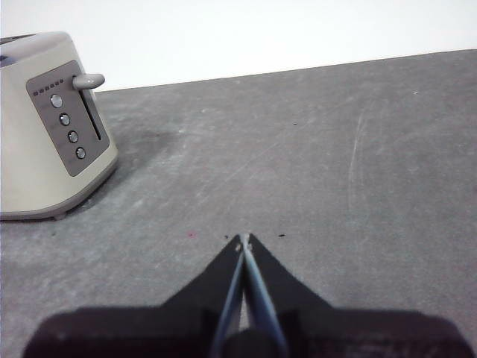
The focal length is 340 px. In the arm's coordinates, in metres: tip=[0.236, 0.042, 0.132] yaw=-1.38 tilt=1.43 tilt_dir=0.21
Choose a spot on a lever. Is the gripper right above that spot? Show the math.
Lever: at (89, 80)
Where the gripper would land: below the image
Gap right in the image ≈ -0.169 m
Gap up in the image ≈ 0.277 m
Image right, in the arm's axes = (cos(yaw), sin(yaw)) = (cos(-1.38), sin(-1.38)) = (0.190, -0.982)
Image up, in the arm's axes = (-sin(yaw), cos(yaw)) = (0.982, 0.190)
Move = gap right * image right + gap up * image up = -0.169 * (0.190, -0.982) + 0.277 * (0.982, 0.190) = (0.240, 0.219) m
Target = tip + move = (0.236, 0.042) + (0.240, 0.219) = (0.476, 0.261) m
Distance to move = sqrt(0.240^2 + 0.219^2) = 0.325 m
Lined up (within 0.02 m)? 0.325 >= 0.02, so no
